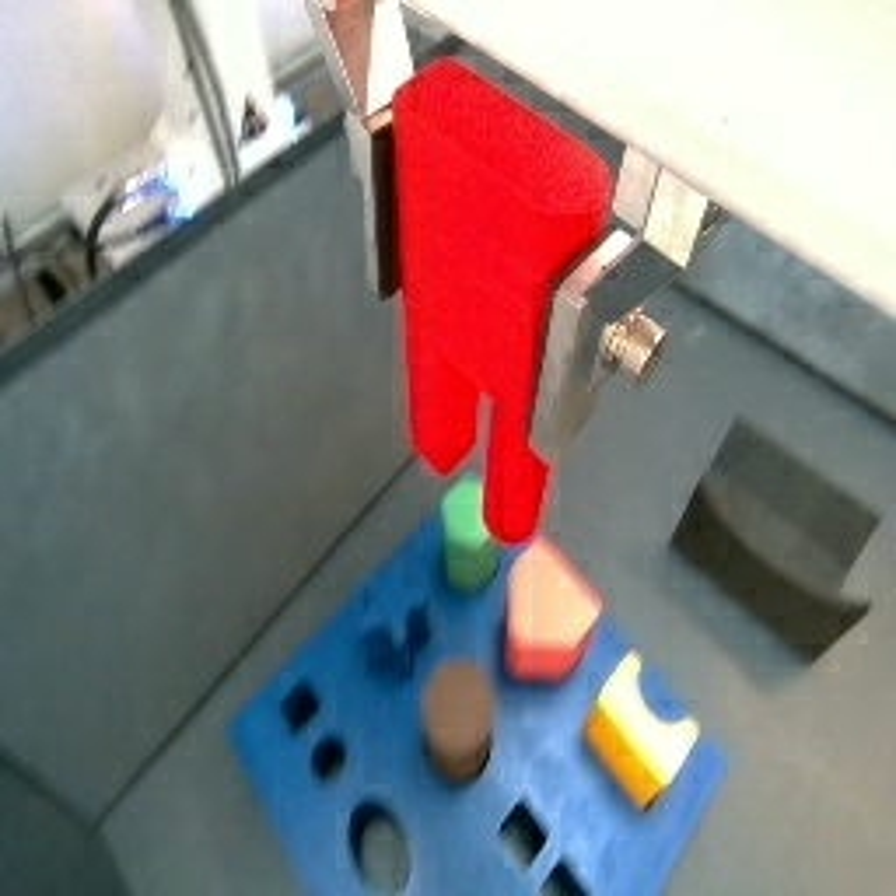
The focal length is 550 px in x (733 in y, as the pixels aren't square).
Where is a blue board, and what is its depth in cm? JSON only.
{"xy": [337, 733], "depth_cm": 35.2}
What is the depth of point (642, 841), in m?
0.319
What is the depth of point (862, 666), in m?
0.411
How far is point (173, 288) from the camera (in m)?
0.395
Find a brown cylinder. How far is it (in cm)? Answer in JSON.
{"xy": [460, 698], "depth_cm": 31.0}
